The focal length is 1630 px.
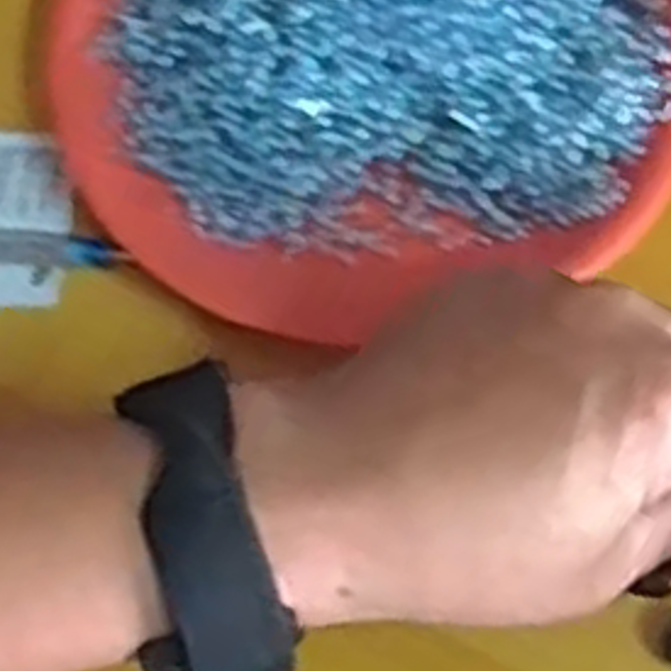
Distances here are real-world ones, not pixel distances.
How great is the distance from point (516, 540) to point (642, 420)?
0.039 metres

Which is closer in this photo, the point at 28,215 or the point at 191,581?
the point at 191,581

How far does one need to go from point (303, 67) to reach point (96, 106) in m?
0.066

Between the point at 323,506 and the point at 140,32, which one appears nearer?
the point at 323,506

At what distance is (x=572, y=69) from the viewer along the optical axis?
1.587ft

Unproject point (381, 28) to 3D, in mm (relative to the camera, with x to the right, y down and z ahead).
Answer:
(14, -90, 484)

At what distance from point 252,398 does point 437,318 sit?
5.3cm

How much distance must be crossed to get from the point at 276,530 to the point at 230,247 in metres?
0.158

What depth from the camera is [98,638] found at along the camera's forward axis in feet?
1.148

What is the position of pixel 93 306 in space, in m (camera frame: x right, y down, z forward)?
(-0.073, -0.009, 0.504)

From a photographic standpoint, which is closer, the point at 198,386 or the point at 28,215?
the point at 198,386

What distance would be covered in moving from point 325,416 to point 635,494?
0.239ft

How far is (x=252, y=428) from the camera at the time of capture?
363 millimetres

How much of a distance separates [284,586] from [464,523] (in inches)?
1.68

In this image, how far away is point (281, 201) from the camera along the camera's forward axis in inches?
19.66

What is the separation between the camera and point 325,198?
50.1cm

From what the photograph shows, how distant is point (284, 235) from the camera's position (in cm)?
49.7

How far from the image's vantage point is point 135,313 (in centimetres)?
49.9

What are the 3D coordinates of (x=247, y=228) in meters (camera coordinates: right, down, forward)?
(-0.026, -0.032, 0.496)

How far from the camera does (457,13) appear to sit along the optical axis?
484 millimetres

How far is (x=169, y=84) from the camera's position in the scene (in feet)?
1.648
